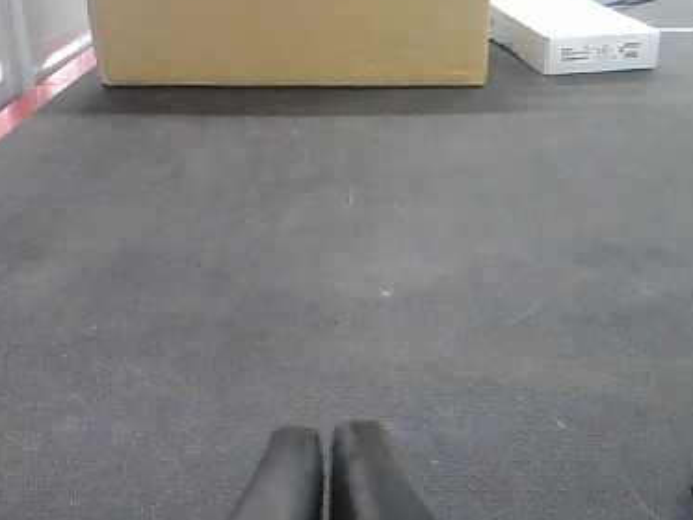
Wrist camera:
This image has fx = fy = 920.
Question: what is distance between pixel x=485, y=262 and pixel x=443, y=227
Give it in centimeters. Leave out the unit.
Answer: 6.7

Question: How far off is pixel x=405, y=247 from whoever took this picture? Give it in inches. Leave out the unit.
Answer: 25.1

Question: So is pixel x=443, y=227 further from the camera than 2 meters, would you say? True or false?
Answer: False.

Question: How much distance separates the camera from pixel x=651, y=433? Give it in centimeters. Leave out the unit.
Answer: 43.3

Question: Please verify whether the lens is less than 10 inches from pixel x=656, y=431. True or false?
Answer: False.

